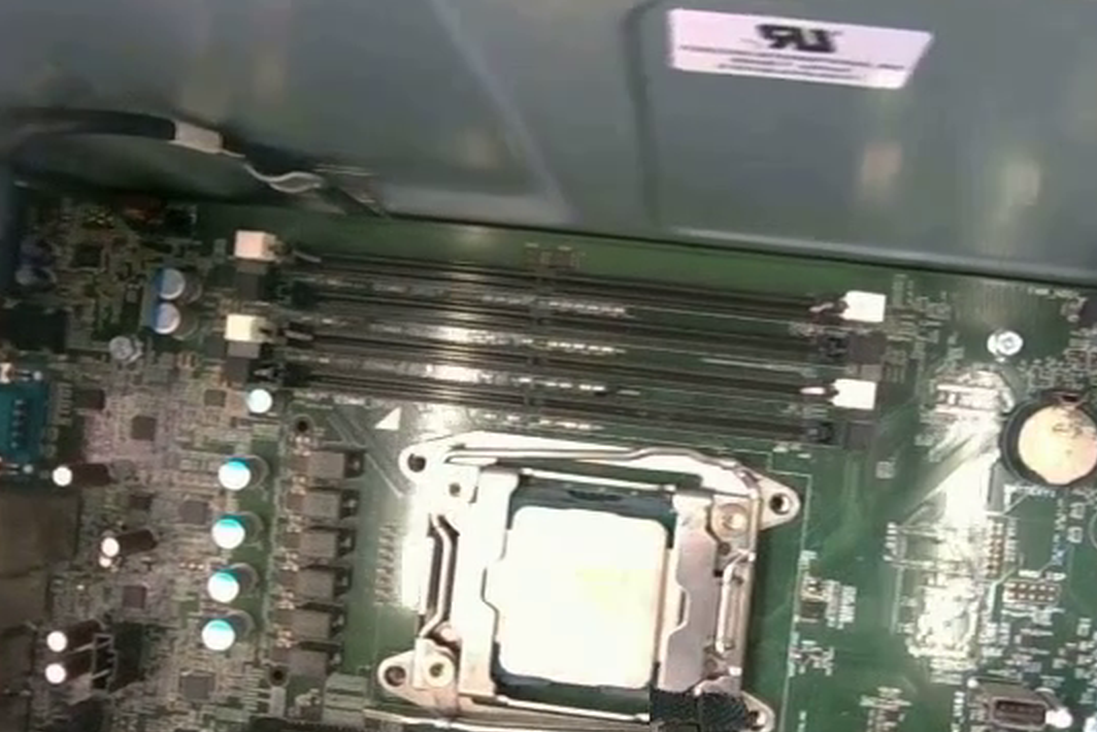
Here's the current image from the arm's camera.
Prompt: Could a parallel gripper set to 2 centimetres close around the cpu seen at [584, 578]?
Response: nope

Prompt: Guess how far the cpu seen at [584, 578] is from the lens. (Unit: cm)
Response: 20.5 centimetres

